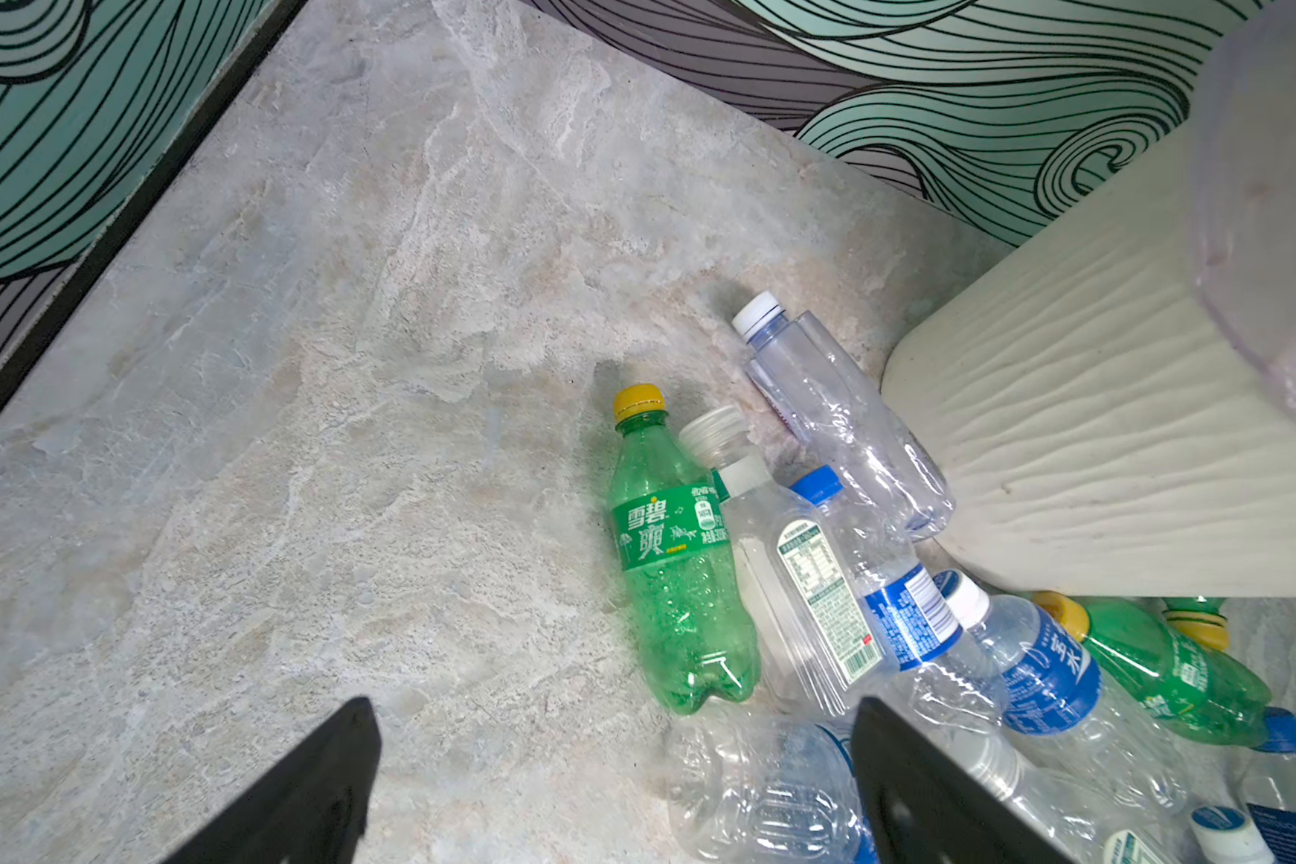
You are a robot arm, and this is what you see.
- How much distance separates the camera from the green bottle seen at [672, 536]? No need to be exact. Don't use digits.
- twenty-five centimetres
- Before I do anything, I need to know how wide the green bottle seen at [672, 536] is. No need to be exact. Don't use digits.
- six centimetres
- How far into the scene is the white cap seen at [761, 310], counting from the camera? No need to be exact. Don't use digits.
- thirty-four centimetres
